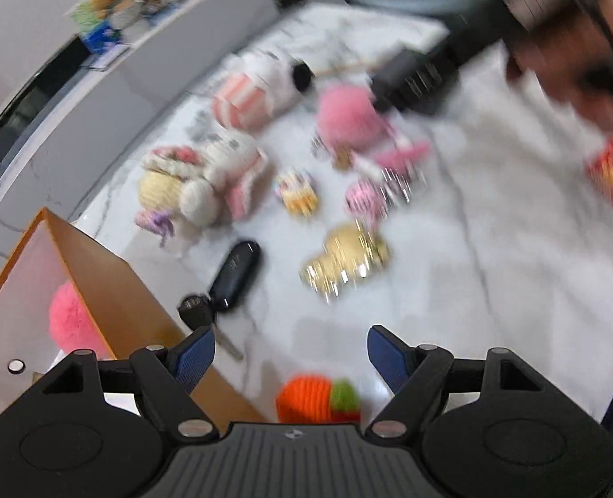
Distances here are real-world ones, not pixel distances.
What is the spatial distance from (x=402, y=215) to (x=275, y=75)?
0.19 m

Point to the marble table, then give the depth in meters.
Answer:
[491, 268], 0.242 meters

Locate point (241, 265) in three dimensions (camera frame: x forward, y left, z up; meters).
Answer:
(0.271, 0.053, -0.013)

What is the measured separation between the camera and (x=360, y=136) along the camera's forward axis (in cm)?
28.1

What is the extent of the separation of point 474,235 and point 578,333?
12.5 cm

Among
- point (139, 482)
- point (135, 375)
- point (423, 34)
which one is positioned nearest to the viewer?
point (139, 482)

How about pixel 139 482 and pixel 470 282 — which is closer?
pixel 139 482

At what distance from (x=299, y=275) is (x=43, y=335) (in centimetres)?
27.4

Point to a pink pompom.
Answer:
[70,317]

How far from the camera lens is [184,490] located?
42 millimetres

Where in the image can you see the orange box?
(114, 294)

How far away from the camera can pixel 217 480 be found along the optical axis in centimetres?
4.6

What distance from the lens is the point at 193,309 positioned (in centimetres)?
25.9

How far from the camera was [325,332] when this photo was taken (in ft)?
0.80

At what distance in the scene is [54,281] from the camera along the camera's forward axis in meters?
0.26

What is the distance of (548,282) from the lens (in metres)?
0.22

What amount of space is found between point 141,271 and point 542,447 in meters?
0.33

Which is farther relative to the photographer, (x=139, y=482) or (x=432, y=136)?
(x=432, y=136)

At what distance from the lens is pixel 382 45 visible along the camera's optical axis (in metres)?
0.39

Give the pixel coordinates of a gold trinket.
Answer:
(345,259)

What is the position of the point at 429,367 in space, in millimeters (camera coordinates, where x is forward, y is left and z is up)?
(89, -36, -34)
